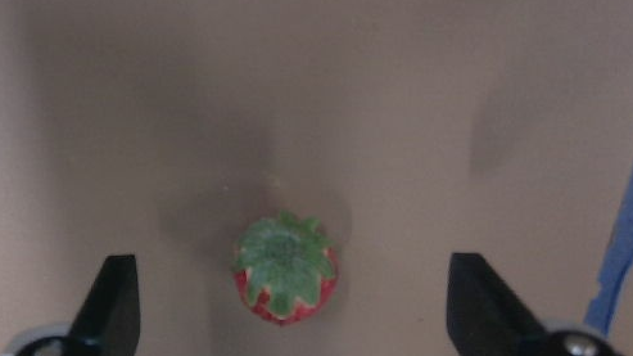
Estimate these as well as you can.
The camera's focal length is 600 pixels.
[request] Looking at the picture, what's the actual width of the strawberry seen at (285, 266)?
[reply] The true width of the strawberry seen at (285, 266) is 0.030 metres.
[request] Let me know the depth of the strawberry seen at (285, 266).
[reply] The distance between the lens and the strawberry seen at (285, 266) is 0.170 metres.
